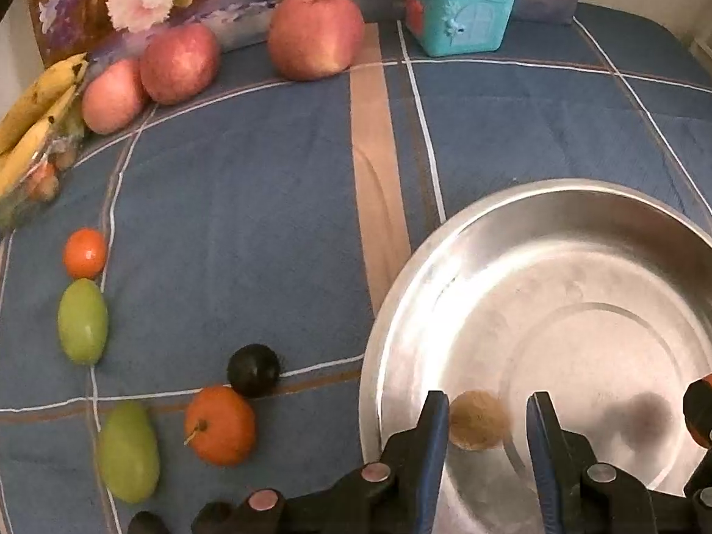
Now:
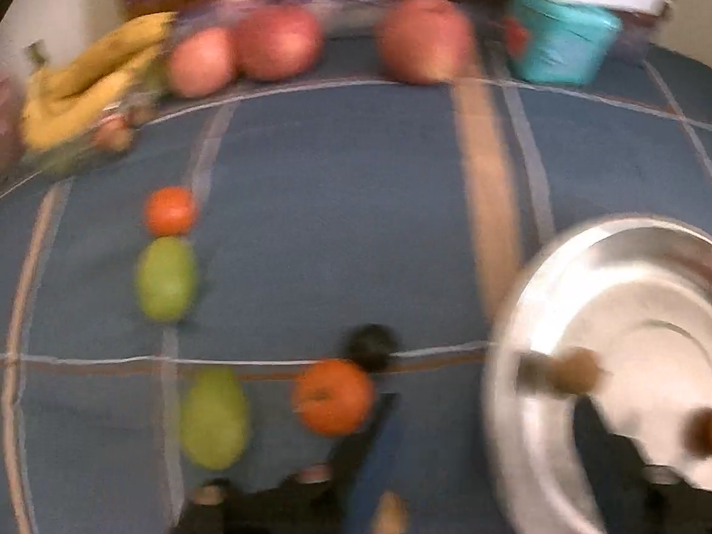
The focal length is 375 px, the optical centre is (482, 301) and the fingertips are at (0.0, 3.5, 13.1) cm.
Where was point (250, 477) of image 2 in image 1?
[171, 508]
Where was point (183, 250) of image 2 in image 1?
[95, 290]
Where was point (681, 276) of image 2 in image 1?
[614, 247]
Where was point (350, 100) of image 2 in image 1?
[245, 109]
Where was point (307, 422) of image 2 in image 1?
[197, 452]
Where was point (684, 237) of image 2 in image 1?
[610, 199]
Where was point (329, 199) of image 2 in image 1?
[218, 217]
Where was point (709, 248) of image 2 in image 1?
[645, 209]
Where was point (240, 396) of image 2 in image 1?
[148, 430]
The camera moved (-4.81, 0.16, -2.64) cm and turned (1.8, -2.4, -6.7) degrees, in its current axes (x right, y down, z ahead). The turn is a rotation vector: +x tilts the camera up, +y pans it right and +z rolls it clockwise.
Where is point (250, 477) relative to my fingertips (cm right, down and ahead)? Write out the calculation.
In image 1: (171, 508)
Lens distortion: too large to triangulate
Depth ≈ 15.2 cm
Right of the camera ≈ -12.1 cm
Down from the camera ≈ 9.2 cm
Offset = (right, down, depth) − fingertips = (-12.1, 9.2, 15.2) − (0.0, 3.5, 13.1) = (-12.1, 5.7, 2.1) cm
Is that point where the fingertips would close? no
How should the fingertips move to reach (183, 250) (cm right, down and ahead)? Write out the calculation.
In image 1: (95, 290)
Lens distortion: too large to triangulate
Depth ≈ 16.5 cm
Right of the camera ≈ -17.3 cm
Down from the camera ≈ -2.9 cm
Offset = (right, down, depth) − fingertips = (-17.3, -2.9, 16.5) − (0.0, 3.5, 13.1) = (-17.3, -6.4, 3.4) cm
Is that point where the fingertips would close? no
